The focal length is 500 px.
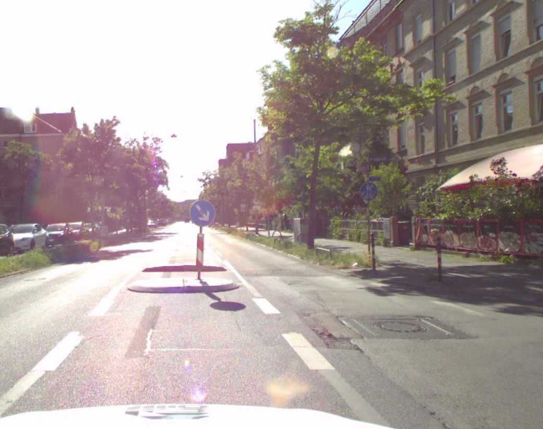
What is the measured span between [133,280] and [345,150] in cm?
3610

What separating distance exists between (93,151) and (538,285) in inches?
950

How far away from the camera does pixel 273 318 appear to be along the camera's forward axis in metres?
7.65

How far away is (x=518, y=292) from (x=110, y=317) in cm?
794

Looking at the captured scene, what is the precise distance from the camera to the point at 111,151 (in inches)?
1280

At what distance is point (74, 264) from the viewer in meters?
18.7

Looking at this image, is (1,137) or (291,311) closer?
(291,311)

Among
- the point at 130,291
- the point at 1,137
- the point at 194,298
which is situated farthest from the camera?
the point at 1,137

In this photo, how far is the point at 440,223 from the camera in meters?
20.9

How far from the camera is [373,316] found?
317 inches

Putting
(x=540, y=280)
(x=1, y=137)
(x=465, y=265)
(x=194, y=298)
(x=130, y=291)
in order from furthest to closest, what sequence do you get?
1. (x=1, y=137)
2. (x=465, y=265)
3. (x=540, y=280)
4. (x=130, y=291)
5. (x=194, y=298)

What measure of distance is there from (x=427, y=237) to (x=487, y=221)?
4.07 meters

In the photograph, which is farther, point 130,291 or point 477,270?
point 477,270

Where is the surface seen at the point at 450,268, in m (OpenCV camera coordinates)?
(4.65, 1.48, 15.43)

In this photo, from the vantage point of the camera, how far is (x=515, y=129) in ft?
87.4

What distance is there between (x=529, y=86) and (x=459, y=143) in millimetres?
6492

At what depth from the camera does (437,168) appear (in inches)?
1329

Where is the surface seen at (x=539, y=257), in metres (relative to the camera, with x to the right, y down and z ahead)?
(7.12, 1.18, 16.16)

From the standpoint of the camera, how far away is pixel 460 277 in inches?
527

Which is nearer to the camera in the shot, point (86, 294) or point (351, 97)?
point (86, 294)

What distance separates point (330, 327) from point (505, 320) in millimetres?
2593

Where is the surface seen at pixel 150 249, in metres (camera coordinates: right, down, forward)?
(-6.56, 1.86, 25.94)

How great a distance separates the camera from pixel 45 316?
7.65 meters
